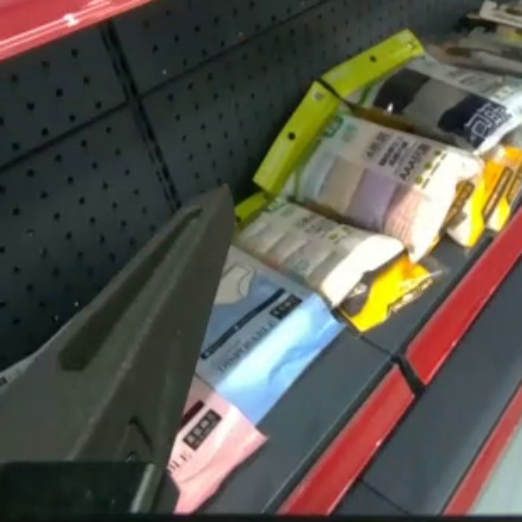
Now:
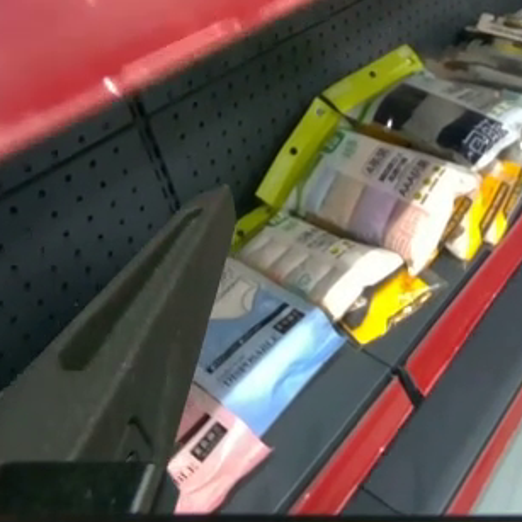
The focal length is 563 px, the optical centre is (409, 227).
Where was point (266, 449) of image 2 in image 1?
[261, 438]
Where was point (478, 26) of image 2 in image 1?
[480, 13]
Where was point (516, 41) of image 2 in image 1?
[518, 28]
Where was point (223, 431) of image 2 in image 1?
[217, 418]
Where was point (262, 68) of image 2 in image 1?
[260, 51]
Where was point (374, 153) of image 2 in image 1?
[375, 138]
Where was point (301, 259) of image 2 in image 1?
[299, 244]
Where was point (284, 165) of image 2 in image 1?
[282, 150]
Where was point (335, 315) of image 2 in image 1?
[334, 301]
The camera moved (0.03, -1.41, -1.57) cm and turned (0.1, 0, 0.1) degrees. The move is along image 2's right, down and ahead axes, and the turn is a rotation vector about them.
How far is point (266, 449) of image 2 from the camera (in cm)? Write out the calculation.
Match in image 1: (261, 438)
Lens distortion: small
Without the rotation = (261, 438) rotated by (-0.1, 0, -0.1) degrees = (261, 439)
Parallax in y = 439 - 449 = -10 px
Pixels from centre = 439 - 227 = 212 px
Depth = (focal length · move down - pixels from centre · move ahead) / parallax = (563 · (-1.41) - 212 · (-1.57)) / (-10) = (-793.83 - (-332.84)) / (-10) = -460.99 / (-10) = 46.1 cm
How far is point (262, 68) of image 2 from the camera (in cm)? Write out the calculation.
Match in image 1: (260, 51)
Lens distortion: small
Without the rotation = (260, 51) rotated by (-0.1, 0, -0.1) degrees = (260, 52)
Parallax in y = 52 - 68 = -16 px
Pixels from centre = 52 - 227 = -175 px
Depth = (focal length · move down - pixels from centre · move ahead) / parallax = (563 · (-1.41) - (-175) · (-1.57)) / (-16) = (-793.83 - 274.75) / (-16) = -1068.58 / (-16) = 66.8 cm
